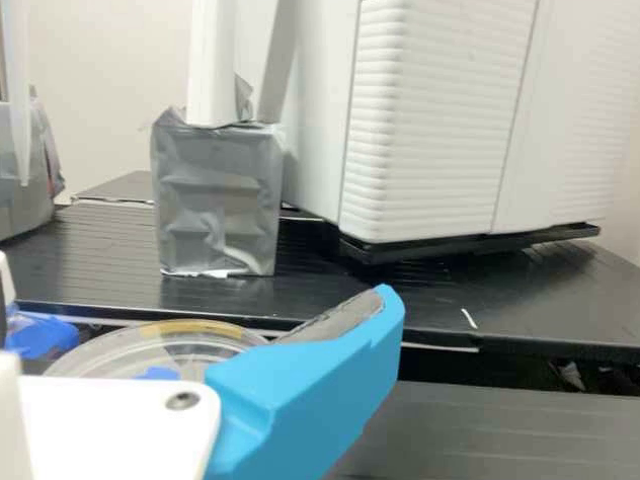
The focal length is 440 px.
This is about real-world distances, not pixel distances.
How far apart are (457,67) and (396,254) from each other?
139 millimetres

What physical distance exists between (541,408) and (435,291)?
14.5 centimetres

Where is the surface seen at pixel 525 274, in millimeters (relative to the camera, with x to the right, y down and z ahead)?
(180, 31, 388)

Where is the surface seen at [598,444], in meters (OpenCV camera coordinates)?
(0.116, 0.085, 0.183)

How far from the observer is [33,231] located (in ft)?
1.396

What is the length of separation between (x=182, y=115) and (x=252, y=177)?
6.3 centimetres

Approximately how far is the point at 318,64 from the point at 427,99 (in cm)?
10.0

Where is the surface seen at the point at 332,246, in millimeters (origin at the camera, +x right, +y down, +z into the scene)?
(12, 6, 427)

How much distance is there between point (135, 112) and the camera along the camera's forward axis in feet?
2.592

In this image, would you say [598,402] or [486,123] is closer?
[598,402]

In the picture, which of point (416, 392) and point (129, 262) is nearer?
point (416, 392)

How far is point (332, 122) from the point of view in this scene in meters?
0.341

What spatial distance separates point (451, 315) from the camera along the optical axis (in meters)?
0.303

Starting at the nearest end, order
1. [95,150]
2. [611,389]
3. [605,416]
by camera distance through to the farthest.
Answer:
1. [605,416]
2. [611,389]
3. [95,150]

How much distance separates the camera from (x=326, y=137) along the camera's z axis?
0.350m

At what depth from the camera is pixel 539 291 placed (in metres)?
0.354

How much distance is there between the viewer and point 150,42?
757 mm

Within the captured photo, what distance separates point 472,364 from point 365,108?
186 millimetres

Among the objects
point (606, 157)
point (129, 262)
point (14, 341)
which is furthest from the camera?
point (606, 157)

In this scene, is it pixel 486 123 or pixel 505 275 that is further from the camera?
pixel 505 275

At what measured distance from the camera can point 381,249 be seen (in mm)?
332

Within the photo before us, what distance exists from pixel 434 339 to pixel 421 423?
0.100 meters

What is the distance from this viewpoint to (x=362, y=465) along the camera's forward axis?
165 mm
